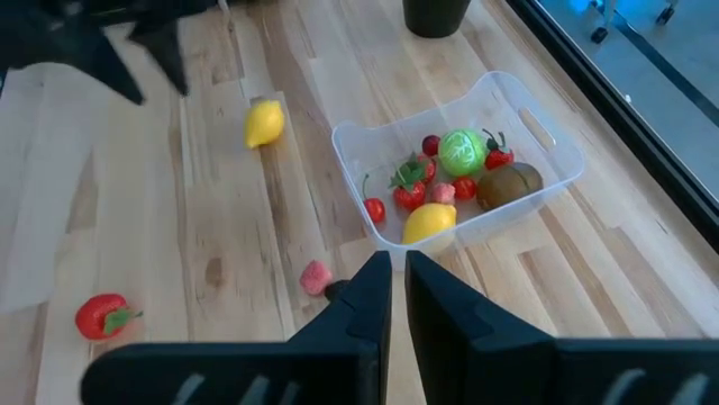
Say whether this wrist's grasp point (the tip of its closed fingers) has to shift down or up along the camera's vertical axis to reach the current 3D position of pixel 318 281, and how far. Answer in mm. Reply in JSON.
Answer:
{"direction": "down", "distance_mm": 52}

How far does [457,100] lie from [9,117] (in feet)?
1.887

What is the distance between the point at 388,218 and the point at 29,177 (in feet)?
1.362

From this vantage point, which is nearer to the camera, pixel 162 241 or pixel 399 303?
pixel 399 303

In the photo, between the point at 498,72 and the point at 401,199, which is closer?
the point at 401,199

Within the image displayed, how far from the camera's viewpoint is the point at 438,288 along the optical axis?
0.079 metres

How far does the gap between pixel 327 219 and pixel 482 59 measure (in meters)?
0.316

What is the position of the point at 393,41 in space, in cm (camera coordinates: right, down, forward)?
(3.9, -23.3, 52.1)

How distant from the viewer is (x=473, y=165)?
0.366m

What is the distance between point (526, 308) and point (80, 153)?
1.715 feet

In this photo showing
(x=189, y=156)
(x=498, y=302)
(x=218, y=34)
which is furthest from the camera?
(x=218, y=34)

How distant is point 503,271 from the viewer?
347 millimetres

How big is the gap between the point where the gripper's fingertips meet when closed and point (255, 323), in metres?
0.262

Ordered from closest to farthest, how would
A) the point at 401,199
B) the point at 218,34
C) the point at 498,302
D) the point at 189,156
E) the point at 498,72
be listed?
the point at 498,302, the point at 401,199, the point at 189,156, the point at 498,72, the point at 218,34

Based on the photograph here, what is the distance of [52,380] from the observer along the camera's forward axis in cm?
30.8

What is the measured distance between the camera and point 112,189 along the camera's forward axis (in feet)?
1.330

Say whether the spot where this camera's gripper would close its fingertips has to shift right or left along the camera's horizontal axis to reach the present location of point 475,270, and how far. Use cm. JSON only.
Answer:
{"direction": "right", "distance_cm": 9.4}

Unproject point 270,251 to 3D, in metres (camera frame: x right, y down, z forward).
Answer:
(-0.096, 0.048, 0.364)

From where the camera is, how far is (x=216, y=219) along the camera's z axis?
1.257 ft

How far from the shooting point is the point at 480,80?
1.574ft

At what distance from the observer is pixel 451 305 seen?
71 millimetres

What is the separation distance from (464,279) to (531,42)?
373mm

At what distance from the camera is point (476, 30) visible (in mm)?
528

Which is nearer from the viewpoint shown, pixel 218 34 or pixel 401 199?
pixel 401 199

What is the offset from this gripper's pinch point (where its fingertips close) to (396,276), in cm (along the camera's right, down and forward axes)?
(1.8, 5.1, 24.1)

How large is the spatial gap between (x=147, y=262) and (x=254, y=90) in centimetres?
24.9

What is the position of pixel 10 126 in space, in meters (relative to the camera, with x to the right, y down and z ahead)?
(-0.450, -0.097, 0.456)
